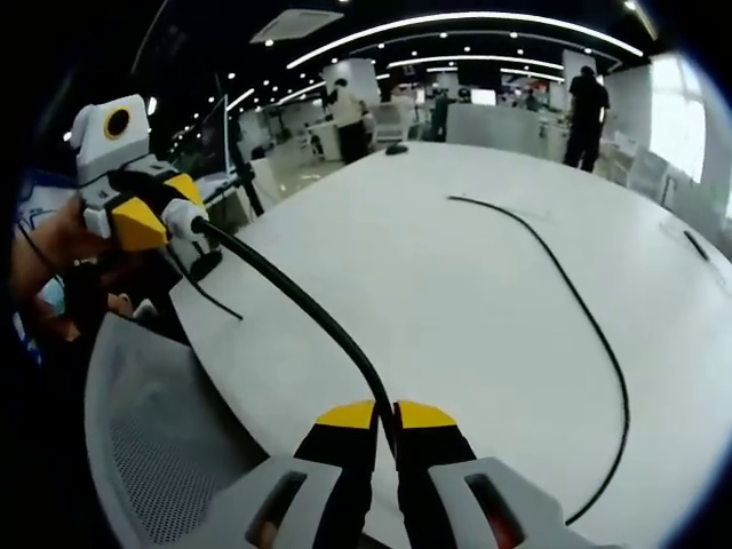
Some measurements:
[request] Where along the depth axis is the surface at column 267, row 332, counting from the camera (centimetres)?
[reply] 30.9 centimetres
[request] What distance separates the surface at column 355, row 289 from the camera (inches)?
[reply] 13.5 inches
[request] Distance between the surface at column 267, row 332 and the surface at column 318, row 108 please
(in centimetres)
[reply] 613.0 centimetres
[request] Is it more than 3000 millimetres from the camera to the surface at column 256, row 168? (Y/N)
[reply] N
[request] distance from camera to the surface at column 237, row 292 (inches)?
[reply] 15.3 inches
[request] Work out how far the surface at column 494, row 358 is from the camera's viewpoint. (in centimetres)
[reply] 23.0 centimetres
